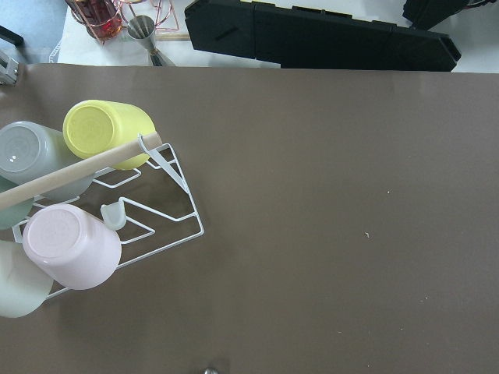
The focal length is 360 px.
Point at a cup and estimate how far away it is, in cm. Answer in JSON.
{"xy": [70, 243], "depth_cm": 31.4}
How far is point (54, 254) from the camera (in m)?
0.311
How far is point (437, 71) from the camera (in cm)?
52.5
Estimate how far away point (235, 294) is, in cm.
45.1
